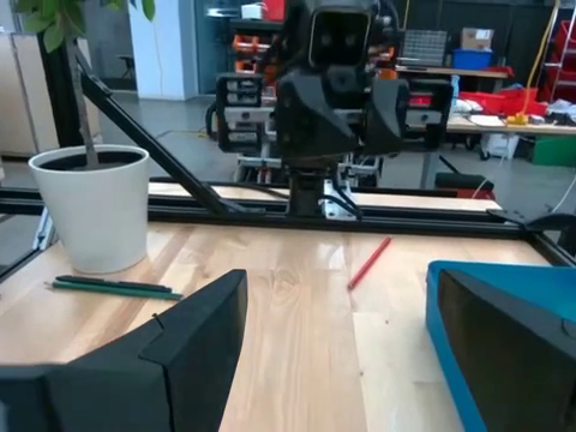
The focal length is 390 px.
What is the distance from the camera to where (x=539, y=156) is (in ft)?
12.893

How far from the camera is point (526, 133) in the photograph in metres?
2.112

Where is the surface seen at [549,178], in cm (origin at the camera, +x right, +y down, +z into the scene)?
(249.5, -36.1, 357.7)

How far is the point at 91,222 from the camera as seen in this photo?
1.498 feet

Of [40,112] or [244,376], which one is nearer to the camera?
[244,376]

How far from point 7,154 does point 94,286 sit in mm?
3892

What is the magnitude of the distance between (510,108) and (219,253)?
236.2cm

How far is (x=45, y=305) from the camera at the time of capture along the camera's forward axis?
43.4 centimetres

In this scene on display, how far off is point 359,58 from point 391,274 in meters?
0.302

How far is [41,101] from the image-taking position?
3.476 metres

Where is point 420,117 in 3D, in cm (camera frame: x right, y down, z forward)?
(10.7, -8.0, 30.9)

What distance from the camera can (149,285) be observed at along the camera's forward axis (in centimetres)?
46.6

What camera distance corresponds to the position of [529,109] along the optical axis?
2.252 metres

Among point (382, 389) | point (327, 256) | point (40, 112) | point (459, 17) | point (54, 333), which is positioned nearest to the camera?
point (382, 389)

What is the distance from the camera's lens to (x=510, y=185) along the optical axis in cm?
333.3

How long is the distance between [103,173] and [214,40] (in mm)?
5402

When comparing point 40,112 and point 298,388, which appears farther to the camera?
point 40,112

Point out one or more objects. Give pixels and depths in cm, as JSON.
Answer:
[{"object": "red pencil", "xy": [369, 261], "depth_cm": 53.5}, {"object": "white pot", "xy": [96, 205], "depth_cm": 44.7}]
